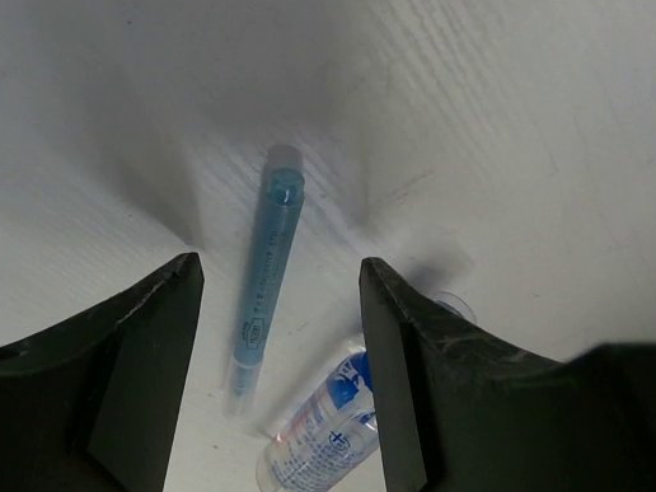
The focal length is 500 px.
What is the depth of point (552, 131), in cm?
13.6
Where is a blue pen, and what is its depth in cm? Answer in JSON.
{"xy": [282, 195], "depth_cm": 14.2}
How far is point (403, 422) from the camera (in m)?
0.082
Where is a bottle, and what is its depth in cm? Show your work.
Location: (329, 434)
Edges: (299, 411), (357, 463)
Size in the image = sqrt((357 - 299)^2 + (463 - 411)^2) = 78 px
True size: about 3.1 cm
Distance from the camera = focal length * true size / size in the image = 500 * 3.1 / 78 = 19.9 cm
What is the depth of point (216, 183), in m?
0.142
